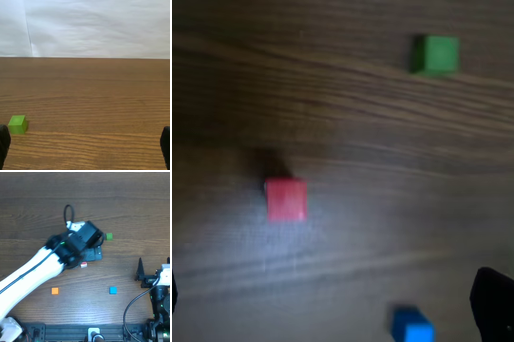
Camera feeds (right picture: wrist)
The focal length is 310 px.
Align with the red cube at 285,199: left or right? Answer in a sentence.
Answer:
To grasp the red cube at 285,199, the jaws have to slide left.
Forward distance along the gripper's pointing direction, fingertips to the red cube at 285,199? Roughly is fine. Answer in a sentence.
Answer:
Along where the gripper points, the separation between its tips and the red cube at 285,199 is 0.10 m.
